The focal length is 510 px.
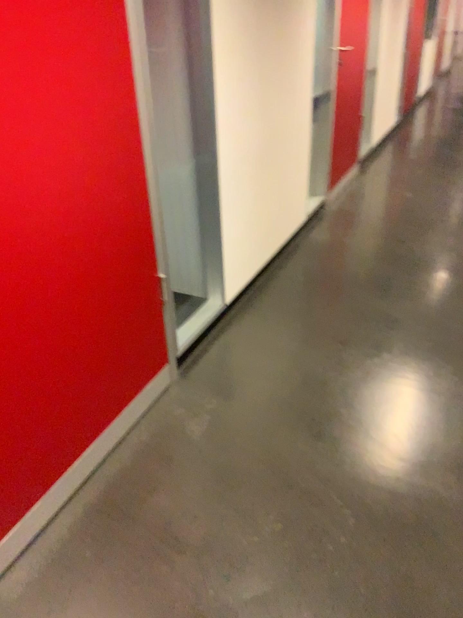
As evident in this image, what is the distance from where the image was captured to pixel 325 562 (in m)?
1.41

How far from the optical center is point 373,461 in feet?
5.64

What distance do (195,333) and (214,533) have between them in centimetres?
97

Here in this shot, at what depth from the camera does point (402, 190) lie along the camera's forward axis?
4.23m

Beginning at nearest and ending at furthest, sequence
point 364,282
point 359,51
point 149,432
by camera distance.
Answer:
point 149,432 < point 364,282 < point 359,51

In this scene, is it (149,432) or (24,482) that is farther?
(149,432)

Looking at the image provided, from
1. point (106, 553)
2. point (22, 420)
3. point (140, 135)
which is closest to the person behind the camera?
point (22, 420)

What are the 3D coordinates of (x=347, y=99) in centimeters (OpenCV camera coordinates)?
(91, -158, 400)

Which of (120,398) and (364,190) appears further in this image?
(364,190)

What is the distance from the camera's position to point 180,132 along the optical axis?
224 centimetres

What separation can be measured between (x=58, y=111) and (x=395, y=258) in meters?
2.31

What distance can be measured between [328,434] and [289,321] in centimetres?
78

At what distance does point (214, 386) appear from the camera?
210 cm

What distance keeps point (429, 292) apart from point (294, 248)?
903mm

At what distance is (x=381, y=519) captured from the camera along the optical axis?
5.00ft

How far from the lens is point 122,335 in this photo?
1743mm

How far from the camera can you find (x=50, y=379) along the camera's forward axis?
4.74 ft

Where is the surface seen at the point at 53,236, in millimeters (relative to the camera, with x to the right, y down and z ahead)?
(-467, -173, 1354)

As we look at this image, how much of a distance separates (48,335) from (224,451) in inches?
29.3

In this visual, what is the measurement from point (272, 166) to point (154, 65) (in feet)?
2.74

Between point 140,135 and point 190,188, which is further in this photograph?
point 190,188

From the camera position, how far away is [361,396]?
6.57 ft

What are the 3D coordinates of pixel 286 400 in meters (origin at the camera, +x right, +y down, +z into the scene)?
(0.22, 0.38, 2.00)
